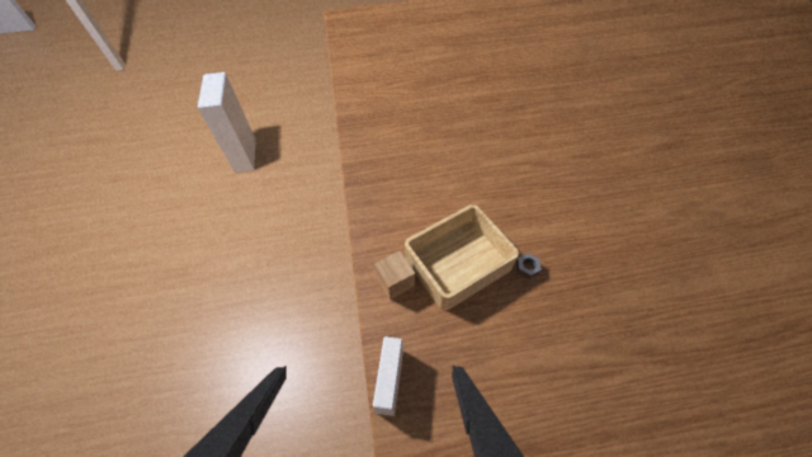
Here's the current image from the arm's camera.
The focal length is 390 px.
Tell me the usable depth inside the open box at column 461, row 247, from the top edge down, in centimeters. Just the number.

2.4

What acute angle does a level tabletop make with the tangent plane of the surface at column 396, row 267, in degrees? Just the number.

0

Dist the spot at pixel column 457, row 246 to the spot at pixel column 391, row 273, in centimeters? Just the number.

7.7

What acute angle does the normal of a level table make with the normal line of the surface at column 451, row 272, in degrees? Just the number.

0

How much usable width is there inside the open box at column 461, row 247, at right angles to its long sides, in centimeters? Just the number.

6.1

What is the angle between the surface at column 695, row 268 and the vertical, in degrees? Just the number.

90

